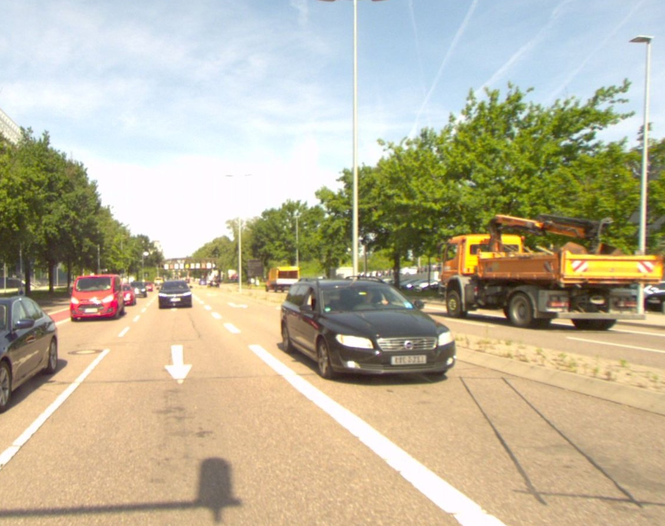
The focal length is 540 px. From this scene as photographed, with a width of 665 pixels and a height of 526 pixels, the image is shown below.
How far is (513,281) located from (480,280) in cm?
185

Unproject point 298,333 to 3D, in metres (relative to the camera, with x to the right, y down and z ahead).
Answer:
(-0.72, 1.29, 10.00)

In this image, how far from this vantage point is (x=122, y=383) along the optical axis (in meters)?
8.38

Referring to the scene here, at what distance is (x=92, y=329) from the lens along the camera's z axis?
17533 millimetres

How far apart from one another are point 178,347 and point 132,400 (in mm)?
5740

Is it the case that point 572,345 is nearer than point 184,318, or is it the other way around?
point 572,345

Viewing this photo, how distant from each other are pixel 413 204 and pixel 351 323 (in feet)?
86.8

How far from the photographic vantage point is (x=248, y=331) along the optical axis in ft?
53.3

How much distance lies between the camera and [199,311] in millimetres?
26232

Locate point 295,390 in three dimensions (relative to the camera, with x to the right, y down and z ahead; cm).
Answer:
(-63, 188, 804)

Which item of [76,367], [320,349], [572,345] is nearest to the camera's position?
[320,349]

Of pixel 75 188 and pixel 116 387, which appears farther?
pixel 75 188

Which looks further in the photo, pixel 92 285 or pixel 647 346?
pixel 92 285

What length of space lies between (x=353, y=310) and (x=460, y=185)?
912 inches

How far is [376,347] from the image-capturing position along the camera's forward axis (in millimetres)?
8005

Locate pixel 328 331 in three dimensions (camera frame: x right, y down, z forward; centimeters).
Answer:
(-17, 107, 865)

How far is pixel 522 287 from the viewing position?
19248 mm

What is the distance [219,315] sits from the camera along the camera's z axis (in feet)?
76.4

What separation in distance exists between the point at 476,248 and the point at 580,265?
16.8 ft

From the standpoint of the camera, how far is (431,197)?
113 feet

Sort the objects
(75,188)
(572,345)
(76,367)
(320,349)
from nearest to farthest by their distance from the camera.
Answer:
1. (320,349)
2. (76,367)
3. (572,345)
4. (75,188)

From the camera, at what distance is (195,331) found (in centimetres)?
1664

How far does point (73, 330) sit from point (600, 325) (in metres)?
16.1
